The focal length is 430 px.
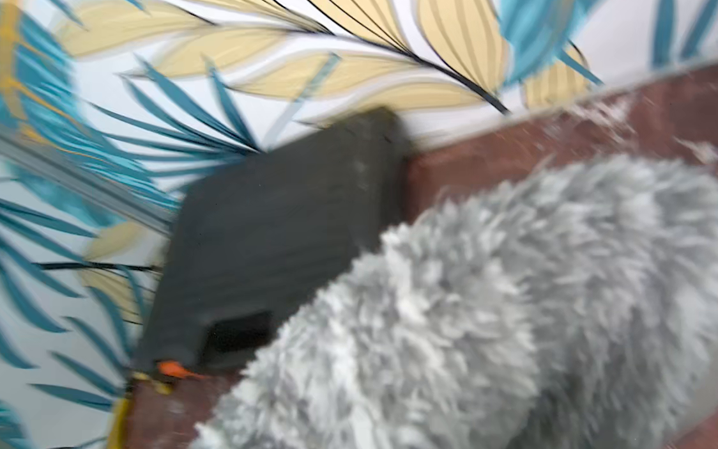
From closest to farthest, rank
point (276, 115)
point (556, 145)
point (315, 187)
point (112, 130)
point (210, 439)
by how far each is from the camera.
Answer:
1. point (210, 439)
2. point (556, 145)
3. point (315, 187)
4. point (276, 115)
5. point (112, 130)

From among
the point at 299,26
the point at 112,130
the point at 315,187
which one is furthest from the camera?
the point at 112,130

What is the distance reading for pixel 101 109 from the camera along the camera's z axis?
2.119 ft

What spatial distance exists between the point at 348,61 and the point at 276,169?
166 mm

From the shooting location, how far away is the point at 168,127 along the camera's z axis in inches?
26.00

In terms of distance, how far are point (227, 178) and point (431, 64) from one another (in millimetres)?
331

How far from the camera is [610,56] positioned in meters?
0.443

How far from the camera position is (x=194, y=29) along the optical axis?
510 mm

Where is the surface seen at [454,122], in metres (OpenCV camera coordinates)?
(0.128, -0.125, 0.556)

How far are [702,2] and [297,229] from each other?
474 millimetres

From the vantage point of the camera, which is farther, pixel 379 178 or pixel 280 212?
pixel 280 212

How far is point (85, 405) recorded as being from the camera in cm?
74.5

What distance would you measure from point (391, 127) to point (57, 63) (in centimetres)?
41.3

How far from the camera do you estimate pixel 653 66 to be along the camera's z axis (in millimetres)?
442

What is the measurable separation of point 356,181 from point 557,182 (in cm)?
41.3

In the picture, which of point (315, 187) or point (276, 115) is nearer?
point (315, 187)

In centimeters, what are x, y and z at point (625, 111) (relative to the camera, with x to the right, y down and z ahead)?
(28.1, -11.1, 42.1)

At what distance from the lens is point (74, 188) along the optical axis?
78.3 centimetres

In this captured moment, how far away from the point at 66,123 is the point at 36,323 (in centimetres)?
28.2

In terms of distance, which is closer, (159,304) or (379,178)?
(379,178)

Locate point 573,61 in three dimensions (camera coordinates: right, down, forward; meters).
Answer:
(0.242, -0.170, 0.457)

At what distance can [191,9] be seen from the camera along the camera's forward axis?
49.0 cm

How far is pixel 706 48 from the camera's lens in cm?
41.3
